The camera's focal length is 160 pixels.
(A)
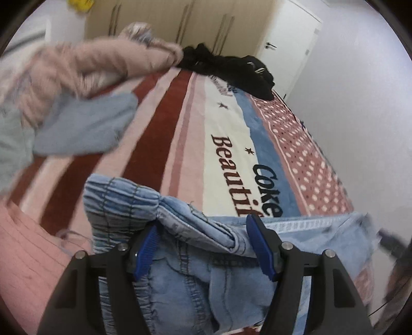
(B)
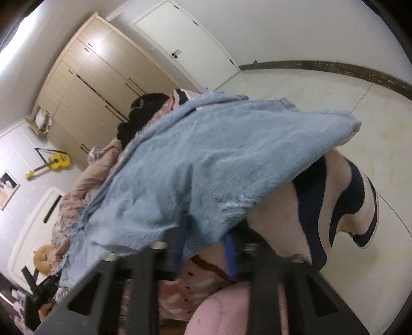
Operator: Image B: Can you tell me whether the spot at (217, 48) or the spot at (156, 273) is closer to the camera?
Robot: spot at (156, 273)
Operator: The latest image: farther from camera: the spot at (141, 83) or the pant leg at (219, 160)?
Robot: spot at (141, 83)
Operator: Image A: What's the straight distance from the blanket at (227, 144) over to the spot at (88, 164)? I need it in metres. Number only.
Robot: 0.32
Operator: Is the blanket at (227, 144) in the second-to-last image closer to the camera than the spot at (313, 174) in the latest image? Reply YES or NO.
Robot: NO.
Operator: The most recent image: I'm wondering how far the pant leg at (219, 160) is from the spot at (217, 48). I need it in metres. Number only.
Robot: 3.02
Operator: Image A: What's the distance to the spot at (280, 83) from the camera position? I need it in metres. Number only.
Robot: 2.22
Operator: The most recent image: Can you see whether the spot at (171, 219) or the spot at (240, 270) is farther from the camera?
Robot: spot at (171, 219)
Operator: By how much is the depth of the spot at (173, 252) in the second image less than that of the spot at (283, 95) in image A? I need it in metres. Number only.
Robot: 2.33
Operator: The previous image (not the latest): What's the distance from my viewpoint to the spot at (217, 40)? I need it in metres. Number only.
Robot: 1.30
